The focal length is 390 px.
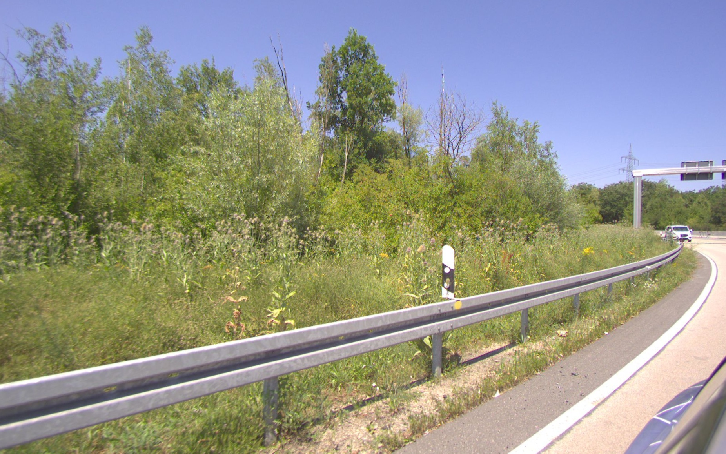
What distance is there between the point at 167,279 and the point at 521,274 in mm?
7602

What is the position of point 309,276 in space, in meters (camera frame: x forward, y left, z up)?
(5.84, 0.80, -0.72)

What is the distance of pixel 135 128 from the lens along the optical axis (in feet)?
53.3

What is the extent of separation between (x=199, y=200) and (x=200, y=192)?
55 centimetres

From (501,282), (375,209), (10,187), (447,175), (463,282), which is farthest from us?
(447,175)

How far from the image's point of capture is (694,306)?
7.74 m

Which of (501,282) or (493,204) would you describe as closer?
(501,282)

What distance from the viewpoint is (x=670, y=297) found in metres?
8.86

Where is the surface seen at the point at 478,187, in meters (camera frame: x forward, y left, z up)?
(24.15, -7.10, 2.32)

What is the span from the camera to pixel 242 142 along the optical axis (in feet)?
33.9

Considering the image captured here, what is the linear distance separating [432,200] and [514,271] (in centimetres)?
857

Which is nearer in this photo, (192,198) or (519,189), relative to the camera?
(192,198)

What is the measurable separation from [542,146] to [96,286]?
3330 cm

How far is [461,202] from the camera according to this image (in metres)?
21.9

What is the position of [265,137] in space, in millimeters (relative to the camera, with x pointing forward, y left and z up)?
(11482, 2904, 2581)

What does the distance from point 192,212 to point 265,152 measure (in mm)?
2571

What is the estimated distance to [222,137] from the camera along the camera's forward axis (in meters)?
11.3

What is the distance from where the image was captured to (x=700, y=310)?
24.2 feet

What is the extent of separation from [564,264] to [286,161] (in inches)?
329

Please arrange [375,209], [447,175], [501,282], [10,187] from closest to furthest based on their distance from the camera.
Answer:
[501,282] < [10,187] < [375,209] < [447,175]

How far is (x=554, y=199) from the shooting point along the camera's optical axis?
24.9m

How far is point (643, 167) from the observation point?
1755 inches

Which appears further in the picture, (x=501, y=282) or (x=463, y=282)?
(x=501, y=282)
